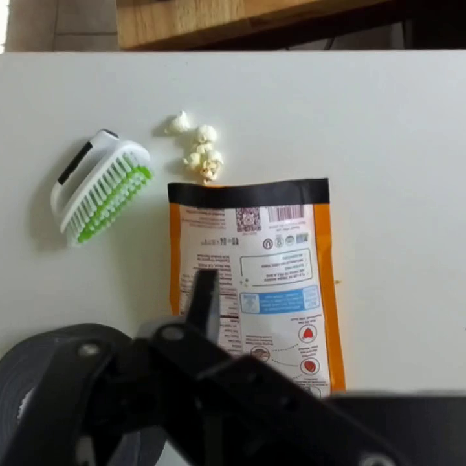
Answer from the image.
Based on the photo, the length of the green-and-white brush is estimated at 10 cm.
